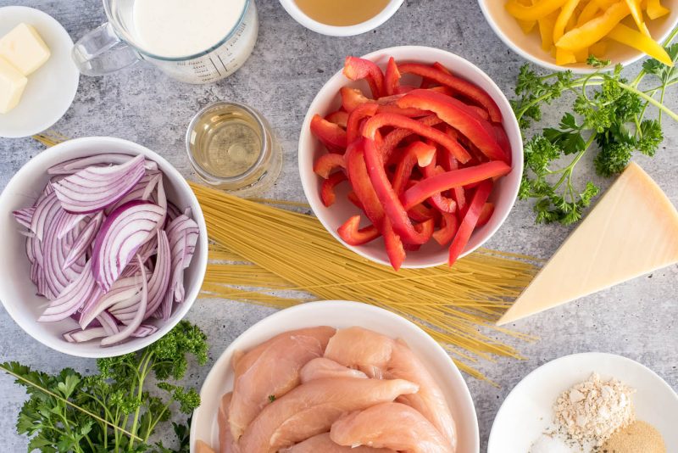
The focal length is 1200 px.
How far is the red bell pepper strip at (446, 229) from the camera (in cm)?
82.1
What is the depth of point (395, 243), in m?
0.812
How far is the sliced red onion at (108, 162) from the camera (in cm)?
81.8
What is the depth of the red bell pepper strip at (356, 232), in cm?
82.3
